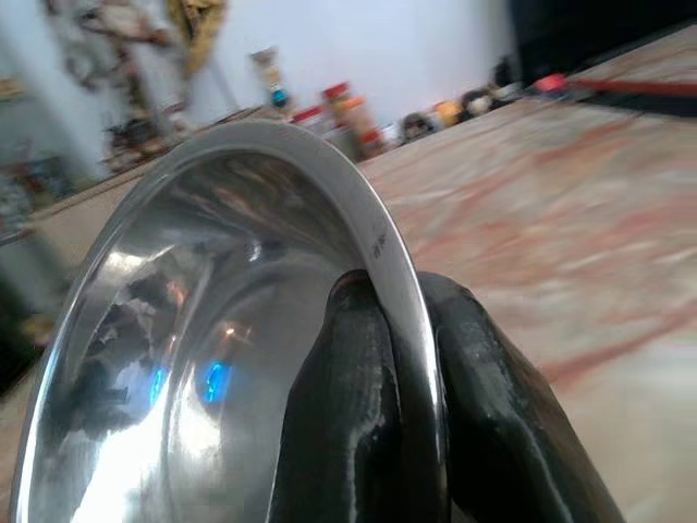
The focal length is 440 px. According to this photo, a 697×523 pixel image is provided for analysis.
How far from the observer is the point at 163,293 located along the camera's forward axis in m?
0.17

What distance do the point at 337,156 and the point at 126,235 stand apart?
0.11 meters

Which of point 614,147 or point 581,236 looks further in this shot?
point 614,147

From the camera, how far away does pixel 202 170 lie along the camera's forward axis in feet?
0.44

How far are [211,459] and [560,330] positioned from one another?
0.24 m

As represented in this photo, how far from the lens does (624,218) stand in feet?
1.28

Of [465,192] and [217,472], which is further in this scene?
[465,192]

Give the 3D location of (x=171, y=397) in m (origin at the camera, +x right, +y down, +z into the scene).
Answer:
(-0.067, 0.053, 0.166)

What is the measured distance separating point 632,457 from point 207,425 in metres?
0.19

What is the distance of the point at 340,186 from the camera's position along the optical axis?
0.09 m

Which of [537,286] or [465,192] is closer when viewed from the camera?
[537,286]

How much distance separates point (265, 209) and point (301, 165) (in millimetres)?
43

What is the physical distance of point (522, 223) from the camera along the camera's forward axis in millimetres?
454

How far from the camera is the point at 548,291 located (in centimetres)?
33.7

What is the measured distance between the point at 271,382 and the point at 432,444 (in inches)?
3.45

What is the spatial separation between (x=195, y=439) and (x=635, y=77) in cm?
101.5

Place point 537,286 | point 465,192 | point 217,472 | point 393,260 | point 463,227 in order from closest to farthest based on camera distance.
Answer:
point 393,260 < point 217,472 < point 537,286 < point 463,227 < point 465,192

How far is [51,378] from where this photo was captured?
6.27 inches

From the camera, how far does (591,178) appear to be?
0.49 meters

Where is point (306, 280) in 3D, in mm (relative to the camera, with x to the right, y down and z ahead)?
(-13, 7, 137)

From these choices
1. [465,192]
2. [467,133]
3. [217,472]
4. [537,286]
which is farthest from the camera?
[467,133]

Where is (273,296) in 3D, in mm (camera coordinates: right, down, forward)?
(-25, 13, 147)

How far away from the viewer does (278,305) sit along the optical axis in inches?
5.72
